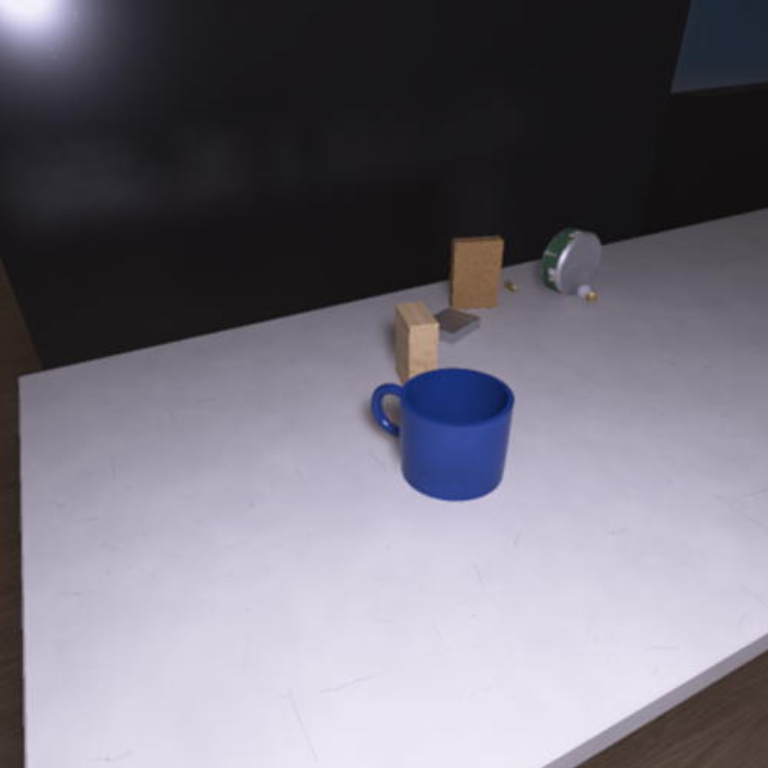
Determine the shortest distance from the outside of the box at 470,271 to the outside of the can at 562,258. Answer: 2.6 in
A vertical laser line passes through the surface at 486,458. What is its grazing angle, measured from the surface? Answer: 1°
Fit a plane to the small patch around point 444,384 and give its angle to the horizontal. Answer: 90°
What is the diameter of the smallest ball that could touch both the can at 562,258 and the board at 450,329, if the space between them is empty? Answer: 5.3 in
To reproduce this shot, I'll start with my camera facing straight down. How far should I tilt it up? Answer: 60°
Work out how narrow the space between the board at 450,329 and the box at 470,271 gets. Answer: 1.0 in
